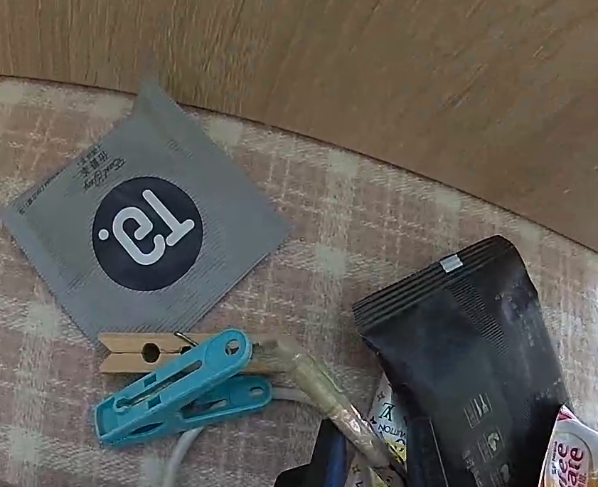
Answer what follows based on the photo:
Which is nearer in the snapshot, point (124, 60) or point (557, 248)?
point (124, 60)

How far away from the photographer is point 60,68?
5.58 inches

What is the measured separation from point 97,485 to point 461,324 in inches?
5.22

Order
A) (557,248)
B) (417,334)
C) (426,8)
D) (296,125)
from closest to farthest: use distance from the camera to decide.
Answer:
(426,8), (417,334), (296,125), (557,248)

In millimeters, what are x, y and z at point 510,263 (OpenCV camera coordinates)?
(82, 6, 156)

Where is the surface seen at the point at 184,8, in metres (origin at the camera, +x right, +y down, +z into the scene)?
(-0.039, -0.075, 0.122)

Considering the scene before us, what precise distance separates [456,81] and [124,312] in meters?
0.130

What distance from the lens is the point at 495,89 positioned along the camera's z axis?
131 millimetres

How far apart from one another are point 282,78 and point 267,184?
1.50 inches

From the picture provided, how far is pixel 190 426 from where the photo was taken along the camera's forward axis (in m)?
0.118

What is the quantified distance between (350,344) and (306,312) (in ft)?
0.061

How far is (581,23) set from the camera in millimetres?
100

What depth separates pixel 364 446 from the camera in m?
0.111

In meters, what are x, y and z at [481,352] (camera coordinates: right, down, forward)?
(0.062, 0.037, 0.137)

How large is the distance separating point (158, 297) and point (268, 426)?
54 mm

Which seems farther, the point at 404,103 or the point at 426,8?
the point at 404,103

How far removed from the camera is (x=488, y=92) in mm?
133

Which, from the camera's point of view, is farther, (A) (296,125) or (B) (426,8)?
(A) (296,125)

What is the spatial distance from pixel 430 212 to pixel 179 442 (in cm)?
12.7

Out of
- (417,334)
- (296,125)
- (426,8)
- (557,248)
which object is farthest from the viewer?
(557,248)

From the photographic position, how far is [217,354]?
0.113 m

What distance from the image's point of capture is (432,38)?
0.396ft

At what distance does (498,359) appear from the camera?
0.454 feet
